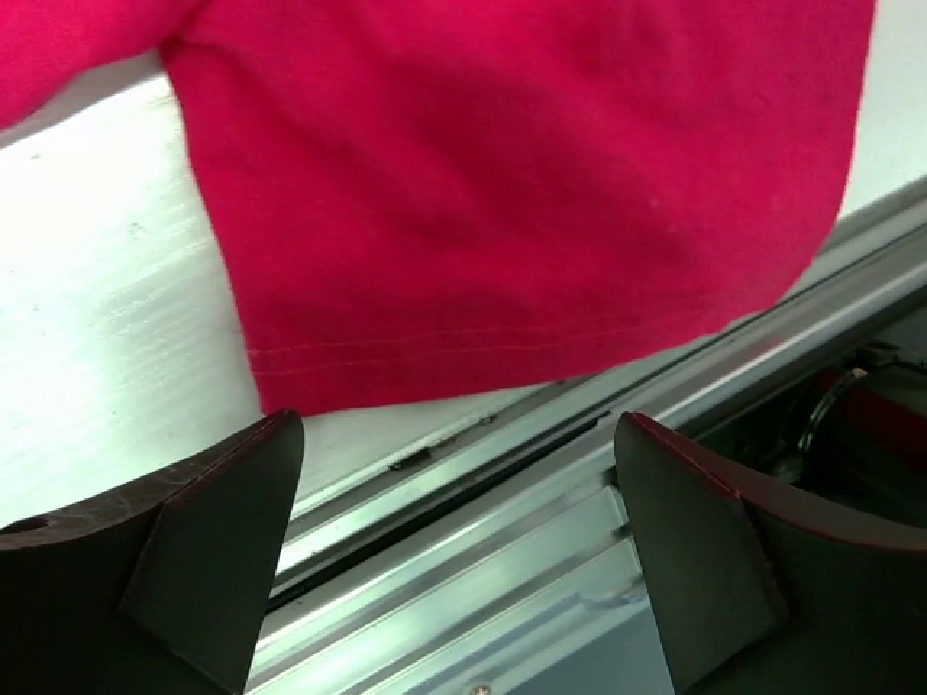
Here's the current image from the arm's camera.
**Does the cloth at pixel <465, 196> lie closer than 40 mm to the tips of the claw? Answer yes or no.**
no

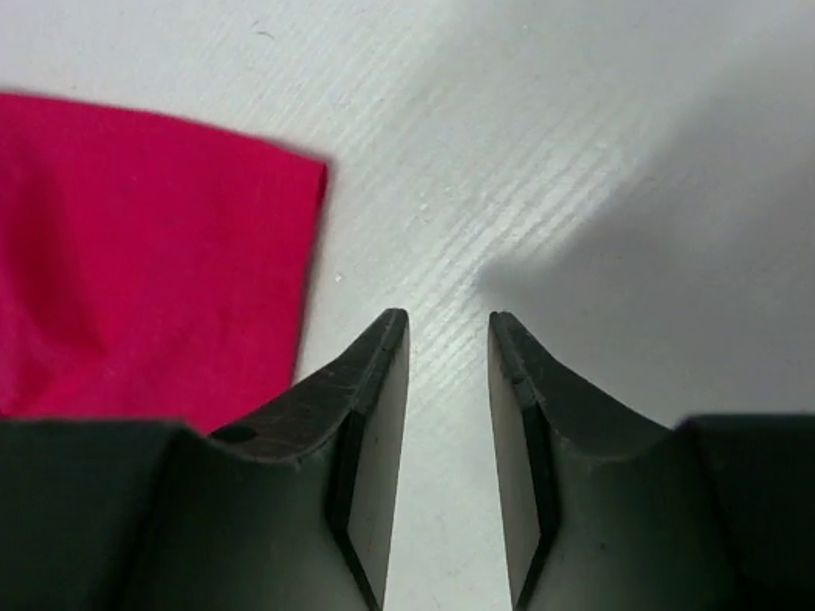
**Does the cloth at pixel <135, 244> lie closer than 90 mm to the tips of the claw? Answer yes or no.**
no

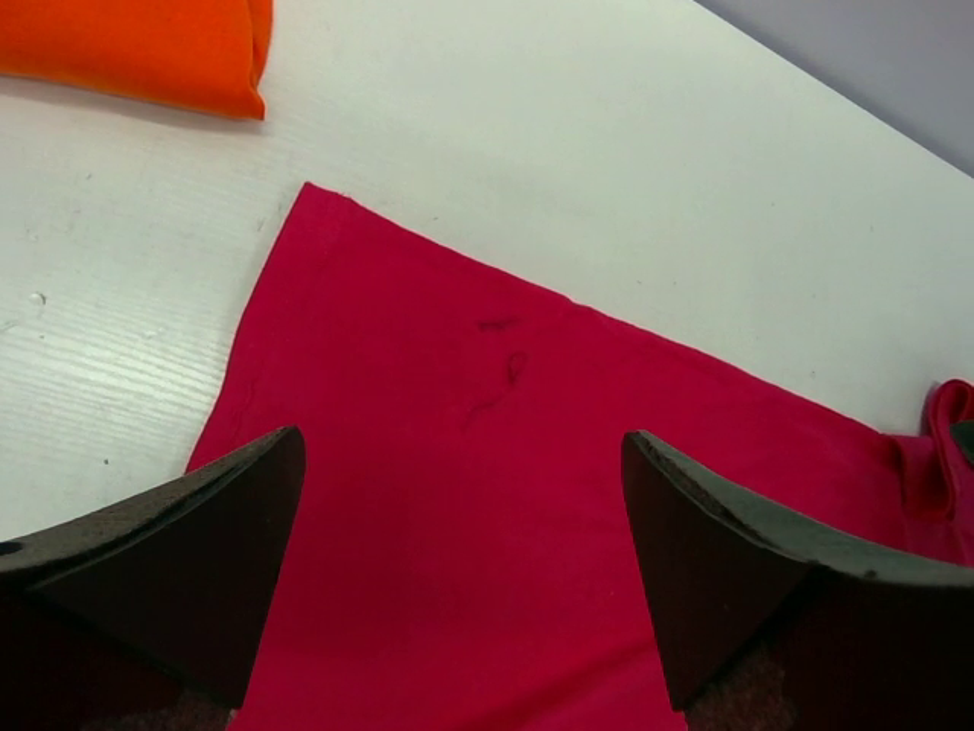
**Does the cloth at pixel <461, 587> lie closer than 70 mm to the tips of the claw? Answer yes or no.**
no

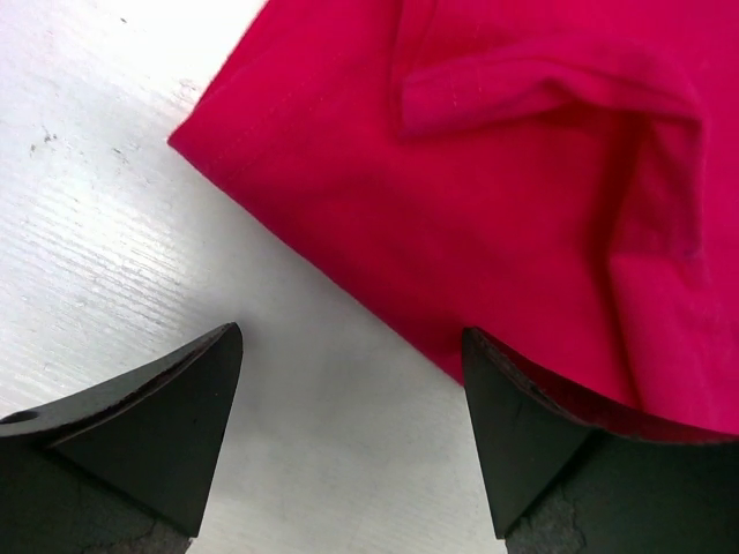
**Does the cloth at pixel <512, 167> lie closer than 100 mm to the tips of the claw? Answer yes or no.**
yes

